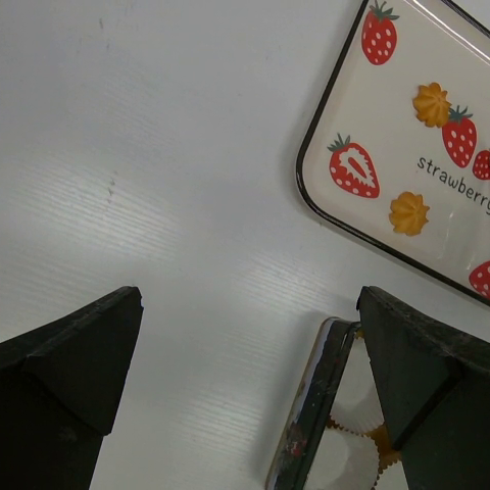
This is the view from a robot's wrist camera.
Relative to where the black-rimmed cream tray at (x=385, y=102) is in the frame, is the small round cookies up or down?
down
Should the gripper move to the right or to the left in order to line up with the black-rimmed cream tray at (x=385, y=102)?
right
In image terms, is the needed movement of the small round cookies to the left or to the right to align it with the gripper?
left
